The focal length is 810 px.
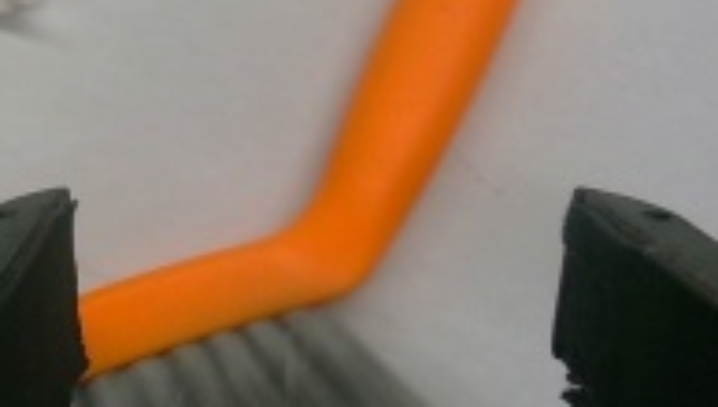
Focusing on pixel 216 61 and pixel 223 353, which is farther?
pixel 216 61

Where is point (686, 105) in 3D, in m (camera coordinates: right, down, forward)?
(0.073, -0.022, 0.194)

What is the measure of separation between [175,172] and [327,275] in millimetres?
44

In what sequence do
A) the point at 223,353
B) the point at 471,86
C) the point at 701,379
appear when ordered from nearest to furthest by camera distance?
the point at 701,379 → the point at 223,353 → the point at 471,86

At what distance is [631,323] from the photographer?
91mm

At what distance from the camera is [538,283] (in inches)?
7.15

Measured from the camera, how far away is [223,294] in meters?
0.154

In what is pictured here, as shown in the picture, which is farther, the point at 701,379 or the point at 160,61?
the point at 160,61

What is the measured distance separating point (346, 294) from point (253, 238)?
0.027 m

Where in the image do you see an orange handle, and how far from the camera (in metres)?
(390,135), 0.168 metres

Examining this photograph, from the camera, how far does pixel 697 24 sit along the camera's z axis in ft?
0.648

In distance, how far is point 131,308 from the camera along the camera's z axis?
151 millimetres

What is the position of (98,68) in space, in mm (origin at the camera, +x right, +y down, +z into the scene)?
(-60, -31, 177)

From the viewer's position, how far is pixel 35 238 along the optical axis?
0.278ft

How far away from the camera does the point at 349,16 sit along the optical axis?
0.187 metres

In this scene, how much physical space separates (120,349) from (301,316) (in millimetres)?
36

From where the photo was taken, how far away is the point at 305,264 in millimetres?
157

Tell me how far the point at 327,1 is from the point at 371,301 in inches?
2.73
